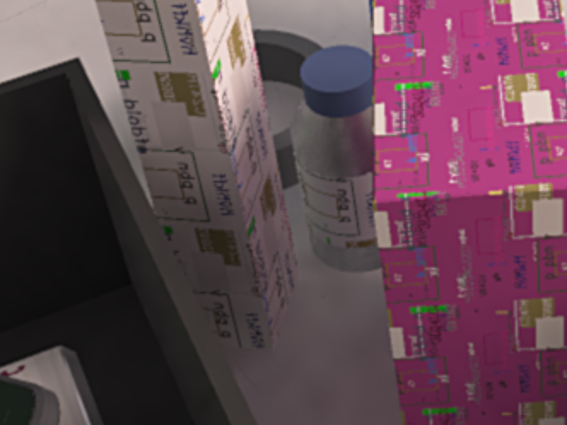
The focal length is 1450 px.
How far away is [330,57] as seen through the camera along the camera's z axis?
0.586 meters

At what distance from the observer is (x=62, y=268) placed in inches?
24.30

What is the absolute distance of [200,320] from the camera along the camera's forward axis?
454 mm

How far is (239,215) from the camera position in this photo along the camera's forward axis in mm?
548

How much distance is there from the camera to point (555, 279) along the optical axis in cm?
45.1

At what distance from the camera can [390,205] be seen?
0.433 m

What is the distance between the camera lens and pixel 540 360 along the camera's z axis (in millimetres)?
479
